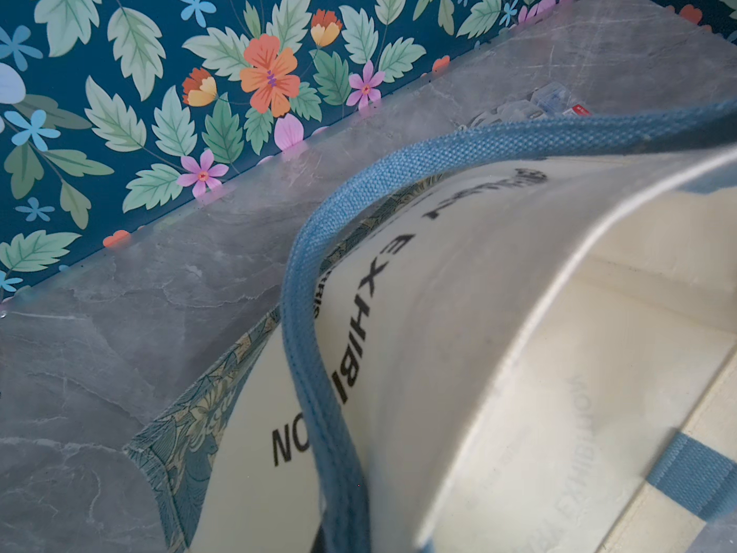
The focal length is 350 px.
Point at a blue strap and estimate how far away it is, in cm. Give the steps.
Location: (700, 480)
Edges: (683, 506), (719, 453)
Apparent size = sqrt((719 - 683)^2 + (506 - 453)^2) = 64 px
Actual size ≈ 3.7 cm
Depth = focal length * actual size / apparent size = 350 * 3.7 / 64 = 20.2 cm
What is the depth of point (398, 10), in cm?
44.1
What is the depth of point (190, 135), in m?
0.413
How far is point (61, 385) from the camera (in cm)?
36.4
